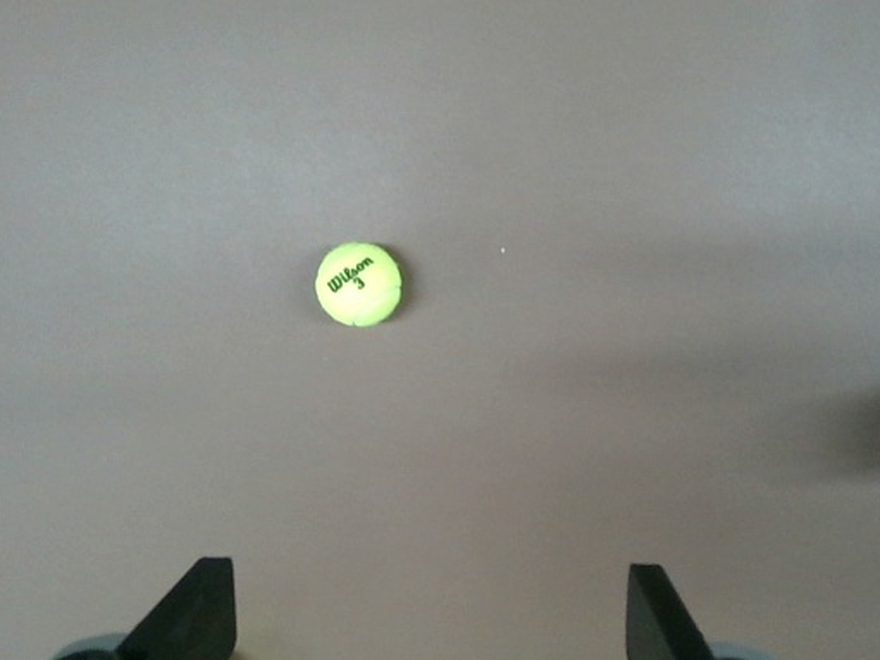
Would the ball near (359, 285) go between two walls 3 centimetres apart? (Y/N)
N.
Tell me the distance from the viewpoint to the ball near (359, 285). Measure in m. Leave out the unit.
0.523
